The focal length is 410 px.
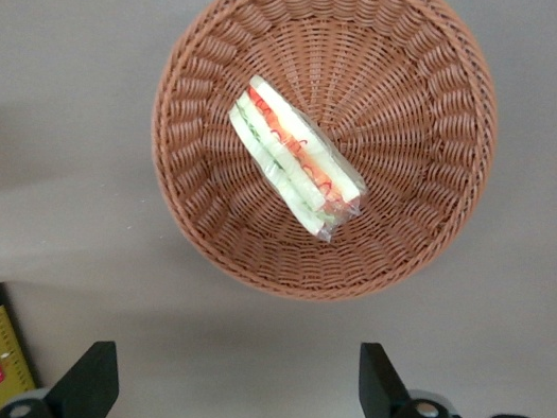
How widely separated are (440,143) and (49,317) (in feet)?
1.581

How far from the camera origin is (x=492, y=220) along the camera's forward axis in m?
0.425

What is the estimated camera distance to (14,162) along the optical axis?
16.93 inches

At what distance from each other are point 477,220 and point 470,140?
0.110m

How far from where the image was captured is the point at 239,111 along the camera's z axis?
1.201 ft

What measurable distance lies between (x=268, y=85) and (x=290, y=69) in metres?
0.037

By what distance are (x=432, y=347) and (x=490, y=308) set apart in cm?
7.9

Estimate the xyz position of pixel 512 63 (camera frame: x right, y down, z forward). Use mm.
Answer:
(213, -133, 377)

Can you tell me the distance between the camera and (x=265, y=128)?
1.117 ft

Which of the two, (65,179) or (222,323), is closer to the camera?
(65,179)

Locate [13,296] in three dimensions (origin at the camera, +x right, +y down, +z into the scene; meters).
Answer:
(-0.318, 0.105, 0.484)

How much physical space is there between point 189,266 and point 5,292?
0.752 ft

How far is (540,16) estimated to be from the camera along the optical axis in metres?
0.364

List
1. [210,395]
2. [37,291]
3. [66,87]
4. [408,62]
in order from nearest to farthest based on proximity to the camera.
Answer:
1. [408,62]
2. [66,87]
3. [37,291]
4. [210,395]

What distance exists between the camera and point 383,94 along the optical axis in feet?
1.237

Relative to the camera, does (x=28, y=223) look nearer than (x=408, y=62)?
No

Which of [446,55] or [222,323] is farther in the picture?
[222,323]

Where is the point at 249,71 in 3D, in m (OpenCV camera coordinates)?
(-0.026, -0.126, 0.380)

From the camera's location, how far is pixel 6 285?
1.572 feet

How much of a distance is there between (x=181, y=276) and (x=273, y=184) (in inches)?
7.85

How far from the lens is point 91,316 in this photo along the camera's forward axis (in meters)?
0.488

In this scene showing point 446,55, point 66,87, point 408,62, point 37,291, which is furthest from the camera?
point 37,291

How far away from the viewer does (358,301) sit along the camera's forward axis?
464mm
